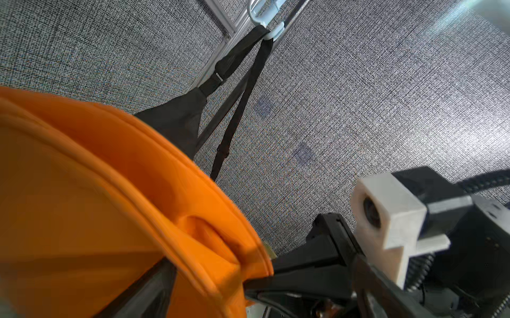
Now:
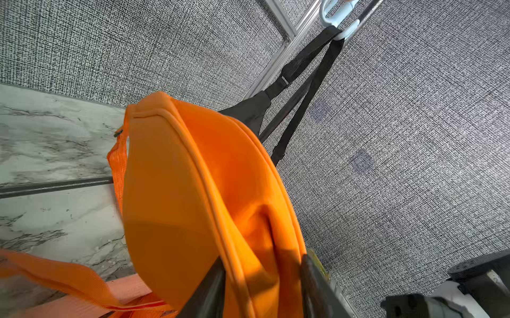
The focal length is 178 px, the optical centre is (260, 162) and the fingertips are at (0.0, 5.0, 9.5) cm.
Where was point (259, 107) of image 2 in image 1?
[194, 105]
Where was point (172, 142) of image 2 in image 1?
[45, 154]
